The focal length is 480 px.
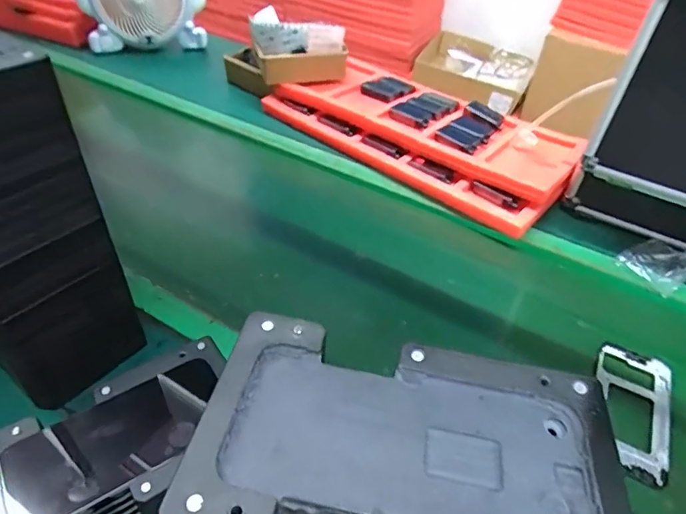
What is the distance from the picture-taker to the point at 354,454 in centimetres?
21.5

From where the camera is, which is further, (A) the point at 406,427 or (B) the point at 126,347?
(B) the point at 126,347

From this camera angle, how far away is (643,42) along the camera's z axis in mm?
591

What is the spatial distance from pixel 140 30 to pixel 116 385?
1.110m

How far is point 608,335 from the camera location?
0.595m

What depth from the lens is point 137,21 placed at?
1.153 m

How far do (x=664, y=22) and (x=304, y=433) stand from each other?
646mm

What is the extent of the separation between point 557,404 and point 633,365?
0.395 m

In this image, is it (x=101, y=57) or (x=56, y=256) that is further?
(x=101, y=57)

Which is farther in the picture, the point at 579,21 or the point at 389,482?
the point at 579,21

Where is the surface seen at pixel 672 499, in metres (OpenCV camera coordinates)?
(0.305, 0.225, 0.445)

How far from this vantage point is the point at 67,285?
1.329 ft

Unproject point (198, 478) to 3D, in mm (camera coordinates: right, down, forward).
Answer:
(-59, 91, 198)

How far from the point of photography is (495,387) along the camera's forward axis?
0.245 meters

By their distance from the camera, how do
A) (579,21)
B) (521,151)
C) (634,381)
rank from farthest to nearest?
(579,21) → (521,151) → (634,381)

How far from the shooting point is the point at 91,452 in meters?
0.357

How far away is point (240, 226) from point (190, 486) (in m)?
0.549

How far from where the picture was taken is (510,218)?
0.723m

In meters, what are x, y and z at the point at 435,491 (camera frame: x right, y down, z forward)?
(0.040, 0.102, 0.208)

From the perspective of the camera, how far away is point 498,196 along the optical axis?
745 millimetres

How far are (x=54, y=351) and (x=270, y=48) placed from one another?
0.806 meters

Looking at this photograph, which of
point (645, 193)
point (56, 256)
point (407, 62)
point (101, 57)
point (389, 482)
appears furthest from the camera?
point (407, 62)

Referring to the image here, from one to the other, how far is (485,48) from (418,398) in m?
2.238
